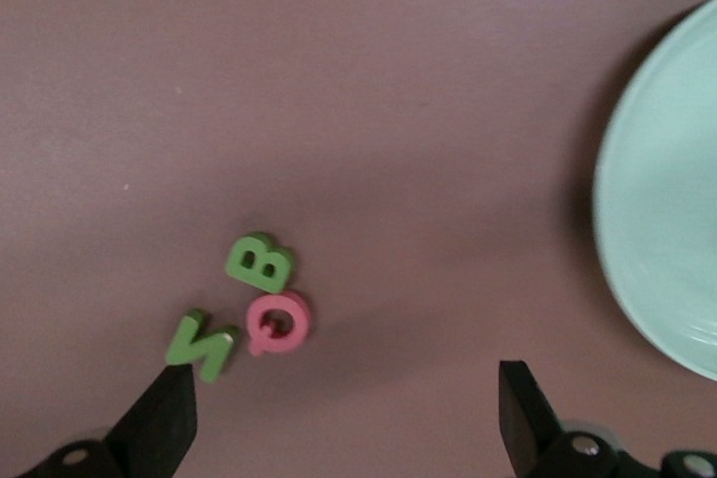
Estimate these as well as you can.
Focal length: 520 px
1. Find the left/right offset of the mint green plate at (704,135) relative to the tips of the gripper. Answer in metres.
The lateral offset of the mint green plate at (704,135) from the gripper fingertips is 0.17 m to the right.
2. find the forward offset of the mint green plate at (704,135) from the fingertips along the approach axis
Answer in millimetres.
For the fingertips to be even with the mint green plate at (704,135), the arm must advance 88 mm.
